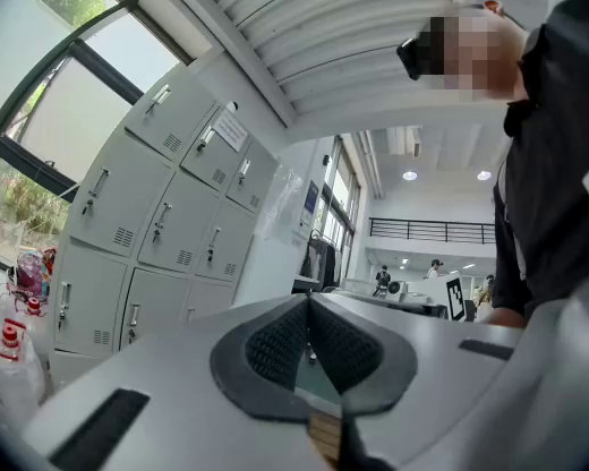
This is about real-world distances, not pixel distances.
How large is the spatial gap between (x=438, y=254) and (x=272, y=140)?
20.618ft

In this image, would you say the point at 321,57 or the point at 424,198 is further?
the point at 424,198

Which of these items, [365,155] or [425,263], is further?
[425,263]

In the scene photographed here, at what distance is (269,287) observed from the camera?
1.25m

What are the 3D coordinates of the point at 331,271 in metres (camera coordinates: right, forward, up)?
(0.594, 2.743, -0.591)

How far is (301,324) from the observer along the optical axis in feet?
0.34

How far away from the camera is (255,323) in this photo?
0.08 m

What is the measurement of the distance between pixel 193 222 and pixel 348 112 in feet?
5.86

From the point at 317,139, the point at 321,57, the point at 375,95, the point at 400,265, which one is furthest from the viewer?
the point at 400,265

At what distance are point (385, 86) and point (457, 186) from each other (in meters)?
5.95

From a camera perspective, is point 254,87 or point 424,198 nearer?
point 254,87

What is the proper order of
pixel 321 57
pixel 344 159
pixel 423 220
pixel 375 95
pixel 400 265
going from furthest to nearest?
pixel 400 265 > pixel 423 220 > pixel 344 159 > pixel 375 95 > pixel 321 57

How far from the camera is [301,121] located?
181.8cm

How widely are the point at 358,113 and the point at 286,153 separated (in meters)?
0.98

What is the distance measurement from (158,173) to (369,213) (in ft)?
21.67

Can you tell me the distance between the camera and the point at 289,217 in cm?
155.2

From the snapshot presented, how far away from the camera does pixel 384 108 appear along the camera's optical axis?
4.153ft

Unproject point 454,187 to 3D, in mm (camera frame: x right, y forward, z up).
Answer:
(5807, 4534, 1599)

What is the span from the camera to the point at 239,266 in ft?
3.50

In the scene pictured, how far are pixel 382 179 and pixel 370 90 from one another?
200.08 inches

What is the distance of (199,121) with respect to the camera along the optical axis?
2.289ft

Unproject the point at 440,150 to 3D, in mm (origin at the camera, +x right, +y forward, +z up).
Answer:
(4289, 3620, 2430)

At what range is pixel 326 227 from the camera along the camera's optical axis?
387.5cm
